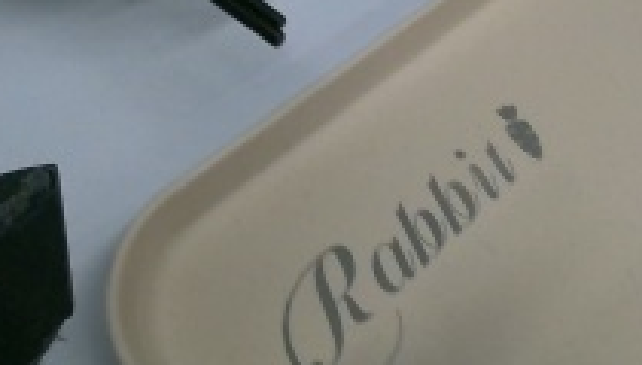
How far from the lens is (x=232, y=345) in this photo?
0.540 ft

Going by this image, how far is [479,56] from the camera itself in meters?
0.22

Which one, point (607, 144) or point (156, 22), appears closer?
point (607, 144)

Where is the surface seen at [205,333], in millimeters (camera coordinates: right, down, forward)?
(-28, 37, 166)

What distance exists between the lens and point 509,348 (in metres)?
0.17

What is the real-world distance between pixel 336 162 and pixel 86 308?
0.08 m

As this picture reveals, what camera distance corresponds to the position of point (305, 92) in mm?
193

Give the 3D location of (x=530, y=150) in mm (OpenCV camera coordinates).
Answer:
(63, -10, 197)

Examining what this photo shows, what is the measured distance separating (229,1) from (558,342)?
4.94 inches

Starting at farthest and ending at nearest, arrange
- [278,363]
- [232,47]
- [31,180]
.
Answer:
[232,47] → [278,363] → [31,180]

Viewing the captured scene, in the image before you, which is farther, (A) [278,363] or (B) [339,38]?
(B) [339,38]

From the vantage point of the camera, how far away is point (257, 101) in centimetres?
20.7

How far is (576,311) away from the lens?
6.75 inches

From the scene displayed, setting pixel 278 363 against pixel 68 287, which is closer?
pixel 68 287

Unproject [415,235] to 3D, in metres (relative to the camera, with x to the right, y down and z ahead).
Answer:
(0.026, 0.014, 0.181)

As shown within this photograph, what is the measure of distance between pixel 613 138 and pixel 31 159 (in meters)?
0.17

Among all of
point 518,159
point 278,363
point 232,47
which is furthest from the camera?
point 232,47

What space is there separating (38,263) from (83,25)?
161mm

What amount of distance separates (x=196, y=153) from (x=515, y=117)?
3.87 inches

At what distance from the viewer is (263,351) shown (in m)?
0.16

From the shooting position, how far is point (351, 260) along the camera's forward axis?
17.7 cm

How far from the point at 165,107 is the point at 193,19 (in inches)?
1.53

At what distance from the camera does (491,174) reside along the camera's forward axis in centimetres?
19.2
